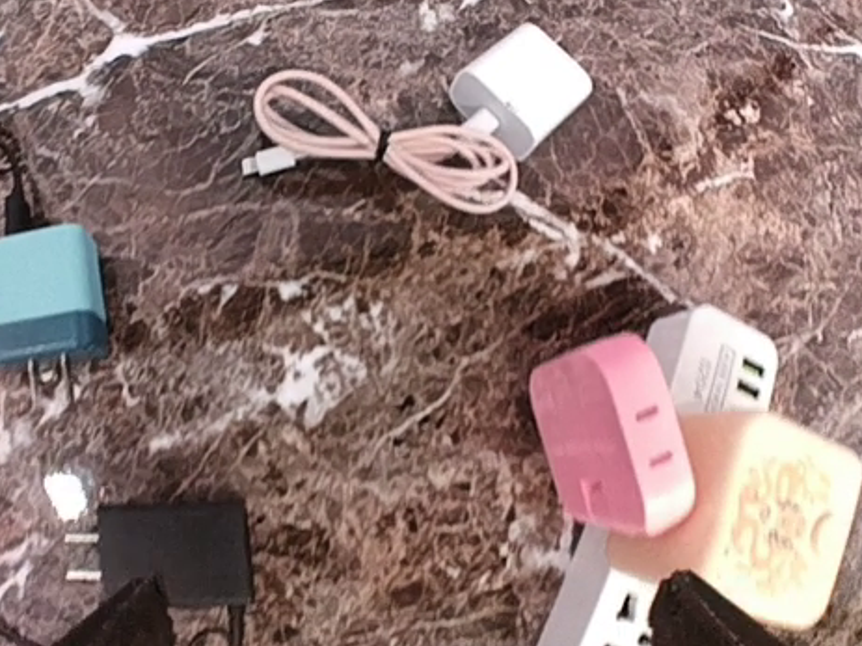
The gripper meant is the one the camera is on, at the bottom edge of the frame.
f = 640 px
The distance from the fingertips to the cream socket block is 110 mm.
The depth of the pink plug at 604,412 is 163 mm.
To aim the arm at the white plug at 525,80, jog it 44 mm to the right and 61 mm up.
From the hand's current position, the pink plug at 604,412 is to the right.
